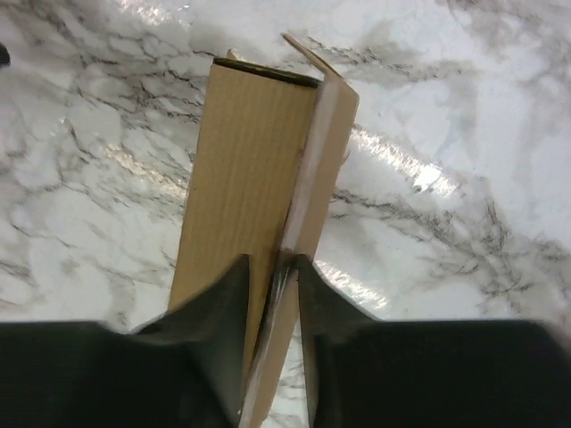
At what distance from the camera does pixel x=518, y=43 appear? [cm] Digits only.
22.3
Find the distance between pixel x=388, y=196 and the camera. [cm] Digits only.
25.3
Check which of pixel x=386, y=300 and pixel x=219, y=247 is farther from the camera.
pixel x=386, y=300
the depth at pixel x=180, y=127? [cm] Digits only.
25.2
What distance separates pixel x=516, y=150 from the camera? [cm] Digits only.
23.9
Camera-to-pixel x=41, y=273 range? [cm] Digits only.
28.9
